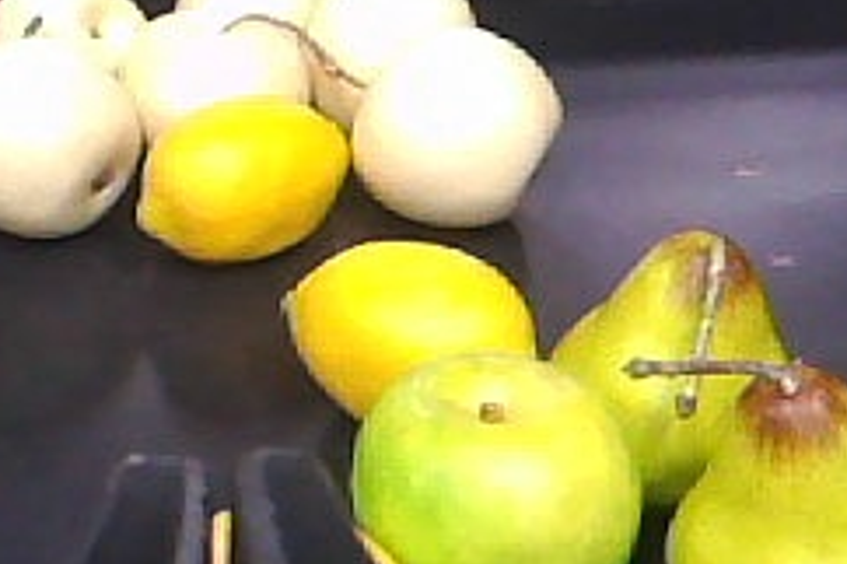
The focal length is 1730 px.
* **measured depth of the lemon at (239,180):** 67 centimeters
* **the lemon at (239,180) - width:** 8 centimeters
